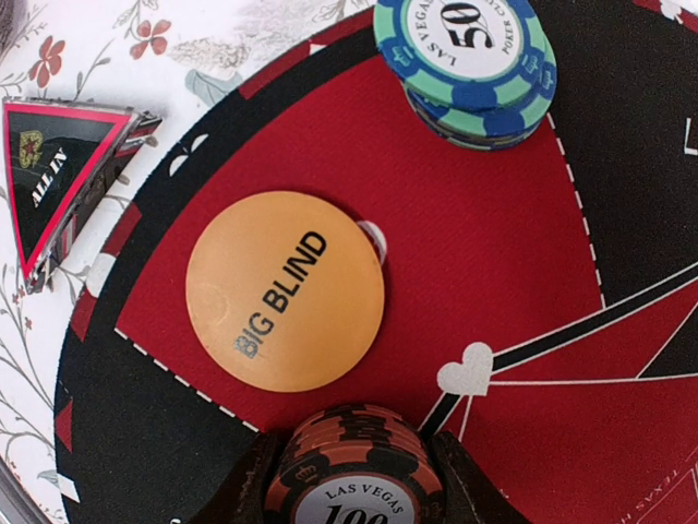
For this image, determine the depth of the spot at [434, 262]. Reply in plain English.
About 89 mm from the camera.
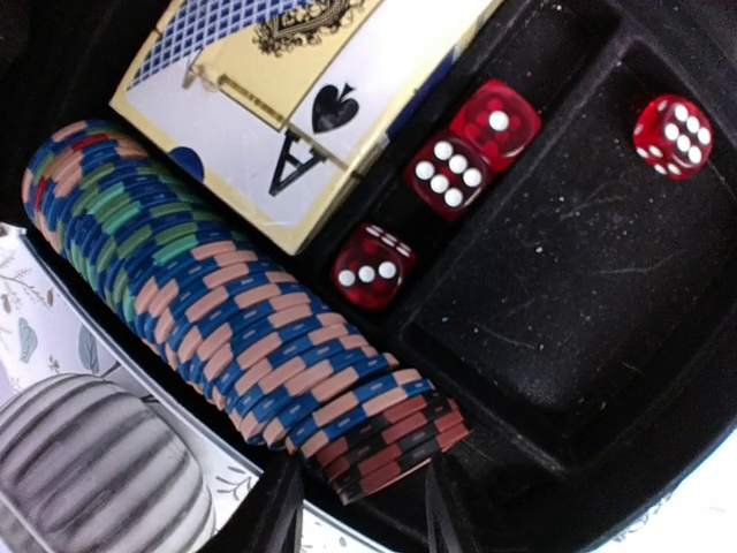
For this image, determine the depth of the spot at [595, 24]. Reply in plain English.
About 75 mm from the camera.
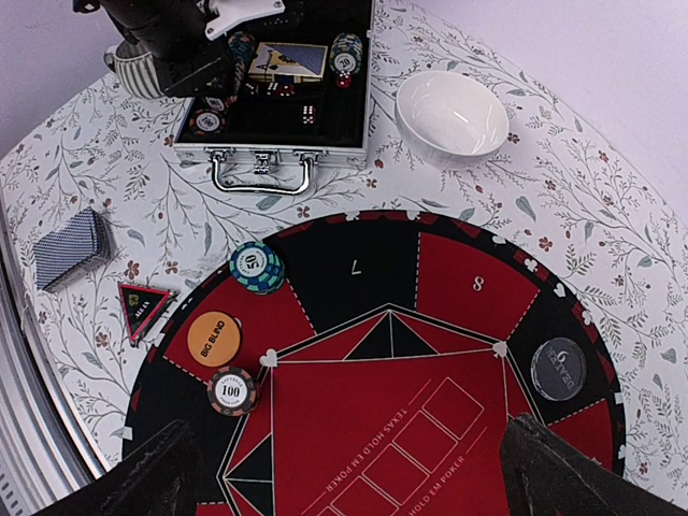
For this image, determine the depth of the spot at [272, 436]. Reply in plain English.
About 271 mm from the camera.
